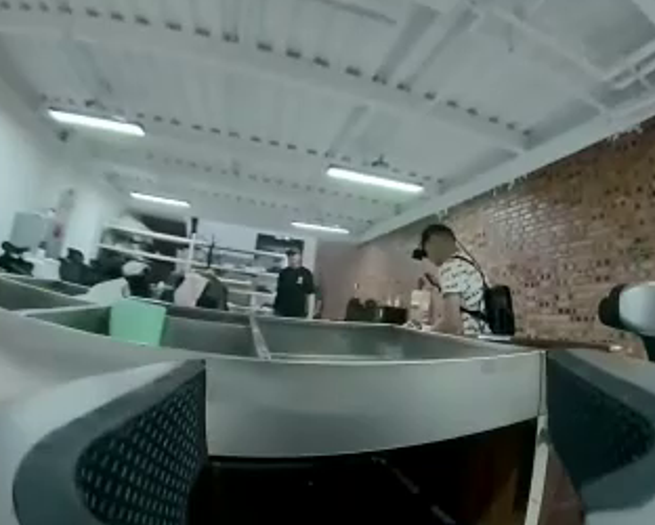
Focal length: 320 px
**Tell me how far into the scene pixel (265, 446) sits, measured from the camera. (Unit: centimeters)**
about 25.5 centimeters

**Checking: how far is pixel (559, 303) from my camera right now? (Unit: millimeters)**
about 2340 millimeters

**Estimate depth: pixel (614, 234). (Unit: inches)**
about 72.8 inches

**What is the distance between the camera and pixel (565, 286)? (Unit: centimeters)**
about 228.5 centimeters

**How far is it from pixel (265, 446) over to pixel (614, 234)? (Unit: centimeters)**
about 275.9 centimeters

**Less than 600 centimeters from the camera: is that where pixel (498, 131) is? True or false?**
true

